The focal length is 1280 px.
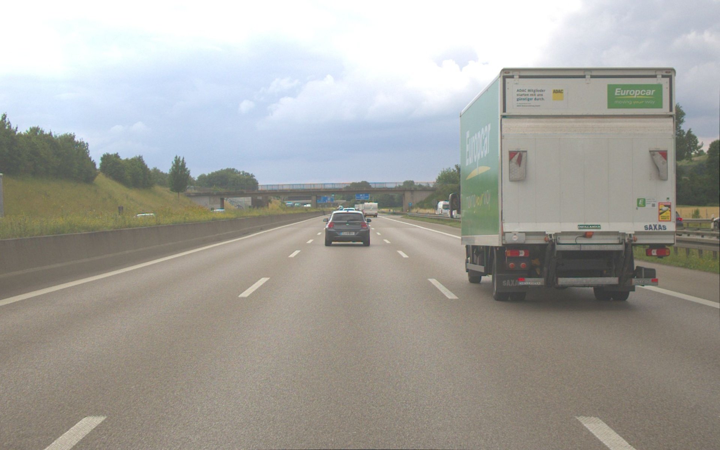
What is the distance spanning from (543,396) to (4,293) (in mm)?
13910

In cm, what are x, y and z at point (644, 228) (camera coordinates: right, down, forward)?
(385, 11, 1726)

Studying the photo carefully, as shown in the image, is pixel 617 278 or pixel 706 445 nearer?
pixel 706 445

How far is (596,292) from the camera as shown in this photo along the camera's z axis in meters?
17.8

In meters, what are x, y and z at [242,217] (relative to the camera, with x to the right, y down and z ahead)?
(-6.03, -0.15, 67.19)

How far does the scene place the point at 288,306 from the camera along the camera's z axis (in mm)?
19172

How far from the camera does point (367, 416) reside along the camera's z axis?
9290mm

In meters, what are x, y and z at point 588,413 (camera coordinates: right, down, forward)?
(1.71, 1.42, 9.50)

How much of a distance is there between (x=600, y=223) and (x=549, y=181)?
0.87m

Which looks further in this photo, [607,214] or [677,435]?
[607,214]

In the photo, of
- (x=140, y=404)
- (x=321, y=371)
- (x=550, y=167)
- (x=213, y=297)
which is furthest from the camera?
(x=213, y=297)

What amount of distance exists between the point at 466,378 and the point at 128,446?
13.4 feet

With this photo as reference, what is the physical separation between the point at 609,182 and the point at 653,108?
117 cm

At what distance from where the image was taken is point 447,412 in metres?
9.51

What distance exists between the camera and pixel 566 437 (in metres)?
8.50

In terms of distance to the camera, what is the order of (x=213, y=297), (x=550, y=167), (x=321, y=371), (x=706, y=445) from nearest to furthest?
(x=706, y=445) → (x=321, y=371) → (x=550, y=167) → (x=213, y=297)

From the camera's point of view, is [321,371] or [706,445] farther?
[321,371]

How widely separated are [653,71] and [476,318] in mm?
4084

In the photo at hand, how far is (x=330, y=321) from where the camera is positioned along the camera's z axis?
1687 cm

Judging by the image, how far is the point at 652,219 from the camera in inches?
681

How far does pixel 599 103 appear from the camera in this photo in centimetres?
1732

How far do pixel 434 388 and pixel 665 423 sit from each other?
234cm

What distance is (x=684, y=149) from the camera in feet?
56.7
